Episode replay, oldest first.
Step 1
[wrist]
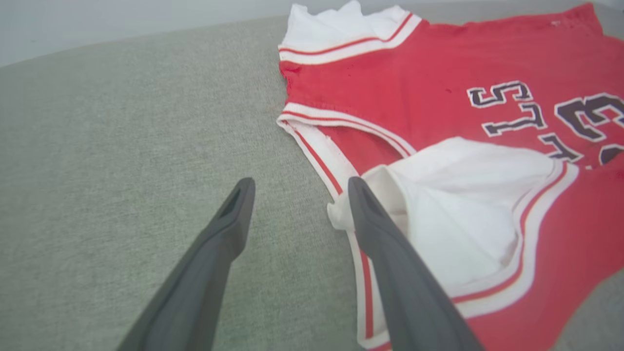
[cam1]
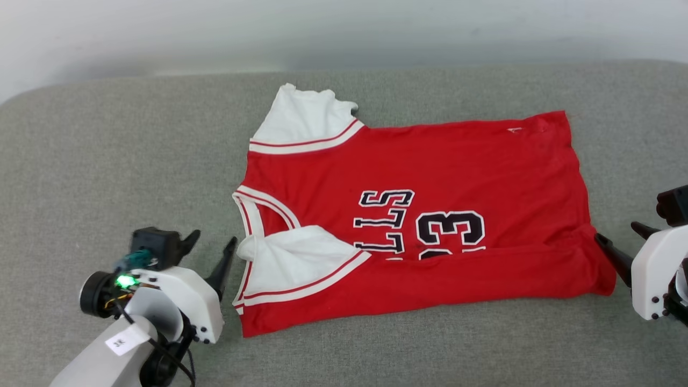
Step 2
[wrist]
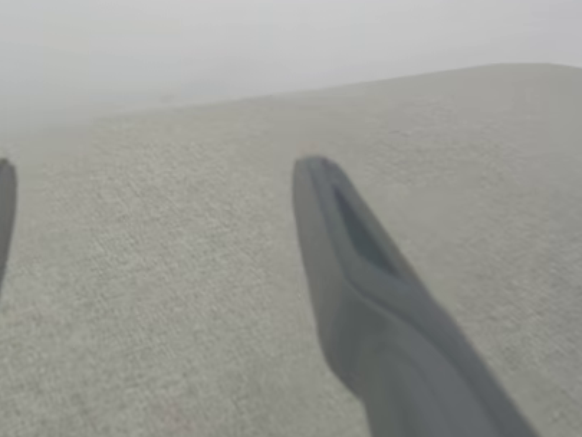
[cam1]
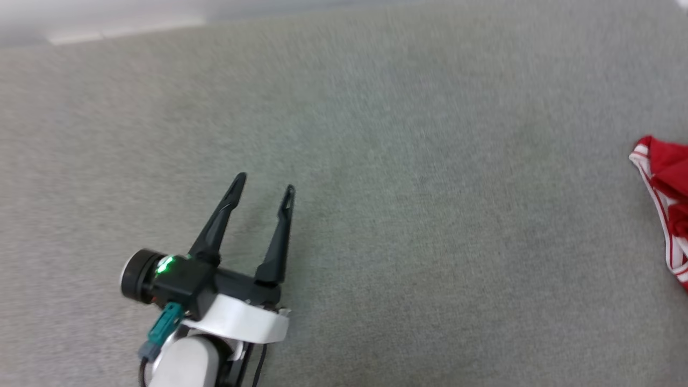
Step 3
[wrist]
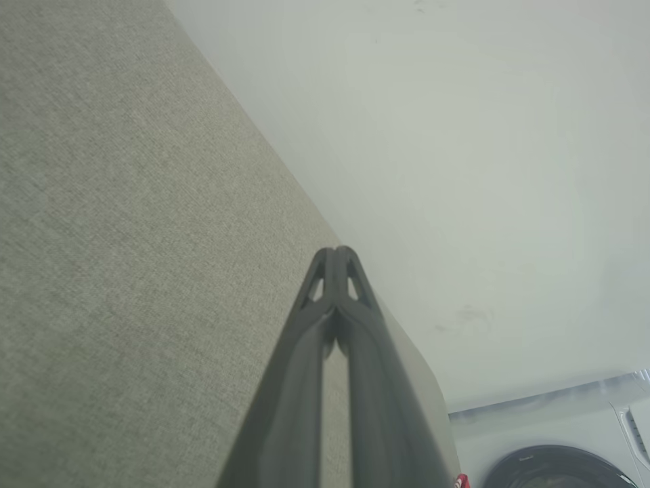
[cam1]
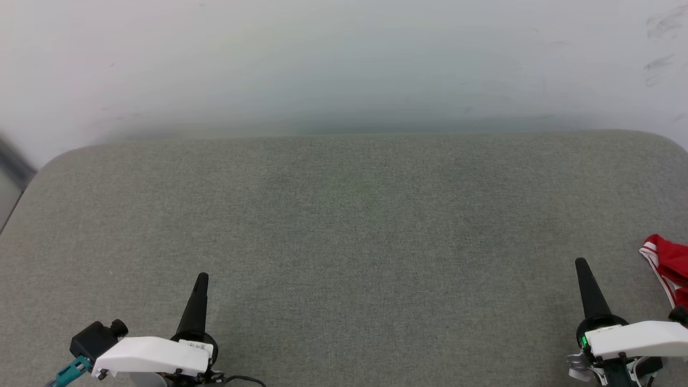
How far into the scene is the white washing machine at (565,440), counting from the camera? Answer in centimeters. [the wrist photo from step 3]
92.3 centimeters
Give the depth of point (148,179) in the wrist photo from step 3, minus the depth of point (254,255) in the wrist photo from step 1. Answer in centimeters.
7.7 centimeters
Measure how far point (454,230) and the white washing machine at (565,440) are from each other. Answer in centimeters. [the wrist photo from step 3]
77.7 centimeters
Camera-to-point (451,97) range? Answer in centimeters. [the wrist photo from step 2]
50.8 centimeters
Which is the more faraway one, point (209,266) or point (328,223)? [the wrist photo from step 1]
Point (328,223)
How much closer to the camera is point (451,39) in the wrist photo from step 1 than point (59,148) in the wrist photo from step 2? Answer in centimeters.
9.9 centimeters
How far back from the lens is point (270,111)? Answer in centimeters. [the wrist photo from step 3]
59.5 centimeters
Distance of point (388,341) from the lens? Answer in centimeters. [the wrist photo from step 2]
7.8 centimeters
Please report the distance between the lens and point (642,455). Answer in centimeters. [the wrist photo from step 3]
81.4 centimeters
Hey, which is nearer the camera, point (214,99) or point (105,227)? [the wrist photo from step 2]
Point (105,227)
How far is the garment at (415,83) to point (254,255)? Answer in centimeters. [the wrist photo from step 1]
19.4 centimeters
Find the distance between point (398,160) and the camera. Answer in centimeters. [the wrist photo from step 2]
39.6 centimeters
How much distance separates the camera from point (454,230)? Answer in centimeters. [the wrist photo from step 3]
71.1 centimeters
